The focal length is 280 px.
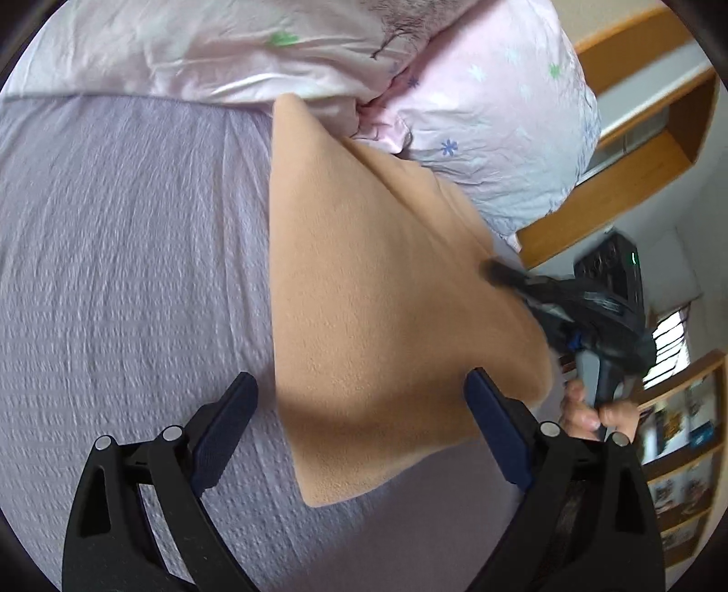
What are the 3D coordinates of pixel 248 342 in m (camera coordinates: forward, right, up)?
(0.119, -0.051, -0.021)

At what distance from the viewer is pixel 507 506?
7.33 inches

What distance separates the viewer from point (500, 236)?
21.33 inches

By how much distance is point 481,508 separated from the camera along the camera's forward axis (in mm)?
164

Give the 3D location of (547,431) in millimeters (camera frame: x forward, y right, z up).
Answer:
(64, 57, -41)

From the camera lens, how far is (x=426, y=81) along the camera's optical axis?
9.72 inches

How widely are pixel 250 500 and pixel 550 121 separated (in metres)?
0.476

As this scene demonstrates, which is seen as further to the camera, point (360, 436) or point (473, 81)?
point (473, 81)

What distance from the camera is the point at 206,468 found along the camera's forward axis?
0.201 feet

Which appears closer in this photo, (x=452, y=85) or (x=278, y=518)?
(x=278, y=518)

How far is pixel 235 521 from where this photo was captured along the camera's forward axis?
0.076 m

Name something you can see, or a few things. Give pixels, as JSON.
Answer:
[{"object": "lilac bedsheet", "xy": [118, 273]}, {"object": "wooden headboard shelf", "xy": [639, 155]}, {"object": "tan fleece garment", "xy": [382, 292]}]

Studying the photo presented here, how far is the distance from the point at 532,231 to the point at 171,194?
71.65 inches

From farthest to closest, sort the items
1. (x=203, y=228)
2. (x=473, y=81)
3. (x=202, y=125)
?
(x=473, y=81) > (x=202, y=125) > (x=203, y=228)

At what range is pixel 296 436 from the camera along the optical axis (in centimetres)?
10.7

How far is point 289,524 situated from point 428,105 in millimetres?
371

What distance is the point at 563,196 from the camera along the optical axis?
414mm

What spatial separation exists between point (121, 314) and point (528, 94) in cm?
42.2
